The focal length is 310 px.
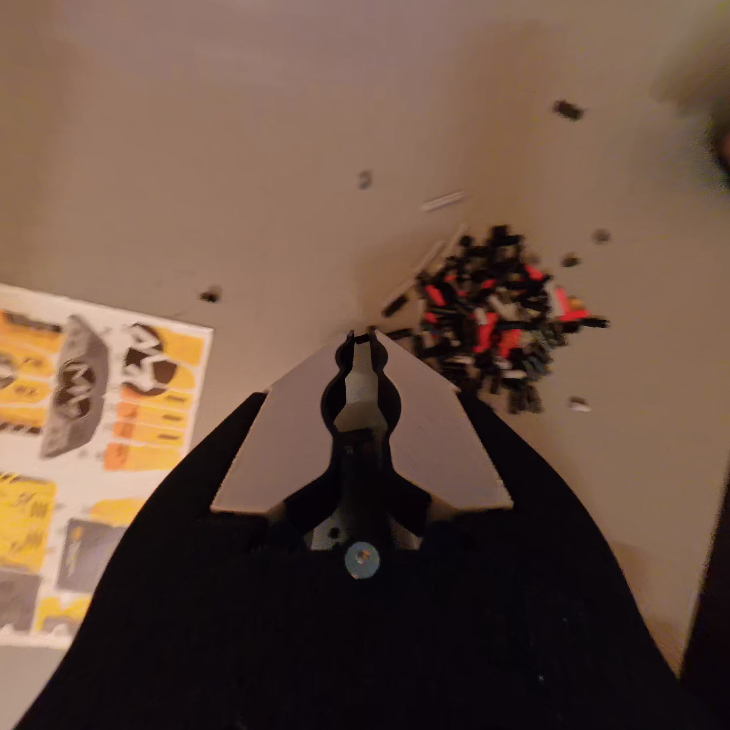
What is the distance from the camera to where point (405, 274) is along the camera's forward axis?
0.180 meters

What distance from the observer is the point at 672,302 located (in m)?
0.192

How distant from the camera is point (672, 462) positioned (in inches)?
7.72

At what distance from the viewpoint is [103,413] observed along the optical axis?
170 mm

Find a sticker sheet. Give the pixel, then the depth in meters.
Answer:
(79, 414), 0.169 meters

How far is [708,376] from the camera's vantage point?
196 mm

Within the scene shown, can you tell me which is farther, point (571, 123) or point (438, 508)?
point (571, 123)

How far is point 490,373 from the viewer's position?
18.3cm

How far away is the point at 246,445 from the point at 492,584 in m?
0.060

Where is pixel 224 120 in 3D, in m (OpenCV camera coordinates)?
(-0.078, -0.135, 0.170)

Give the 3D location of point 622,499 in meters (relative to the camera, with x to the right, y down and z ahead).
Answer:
(0.164, 0.085, 0.195)

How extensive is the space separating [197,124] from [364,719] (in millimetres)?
238

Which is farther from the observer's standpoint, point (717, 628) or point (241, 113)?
point (717, 628)

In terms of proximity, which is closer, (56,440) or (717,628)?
(56,440)

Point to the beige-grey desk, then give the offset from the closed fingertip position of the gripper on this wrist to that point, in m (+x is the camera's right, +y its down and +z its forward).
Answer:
(237,158), offset (-0.071, -0.101, 0.018)

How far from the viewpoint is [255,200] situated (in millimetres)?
172

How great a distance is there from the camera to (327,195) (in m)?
0.175

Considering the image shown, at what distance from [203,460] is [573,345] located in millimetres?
206

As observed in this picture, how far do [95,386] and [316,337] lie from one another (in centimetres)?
12.5
